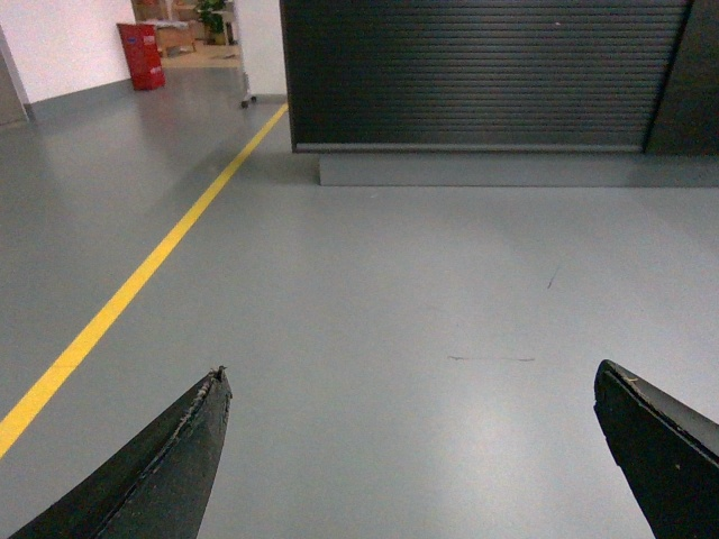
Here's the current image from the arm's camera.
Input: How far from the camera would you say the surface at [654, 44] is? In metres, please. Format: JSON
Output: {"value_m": 1.58}
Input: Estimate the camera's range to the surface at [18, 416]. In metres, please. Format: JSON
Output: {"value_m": 0.85}
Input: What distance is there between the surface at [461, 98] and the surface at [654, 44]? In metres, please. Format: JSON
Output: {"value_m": 0.68}
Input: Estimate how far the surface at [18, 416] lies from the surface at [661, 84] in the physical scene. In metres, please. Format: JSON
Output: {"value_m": 2.14}
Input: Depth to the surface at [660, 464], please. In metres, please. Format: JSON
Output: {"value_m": 0.08}
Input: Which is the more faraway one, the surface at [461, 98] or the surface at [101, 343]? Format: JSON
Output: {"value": "surface at [461, 98]"}
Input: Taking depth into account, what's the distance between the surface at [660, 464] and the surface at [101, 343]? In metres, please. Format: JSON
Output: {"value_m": 1.15}
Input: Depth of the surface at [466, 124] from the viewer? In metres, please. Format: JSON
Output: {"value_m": 1.74}
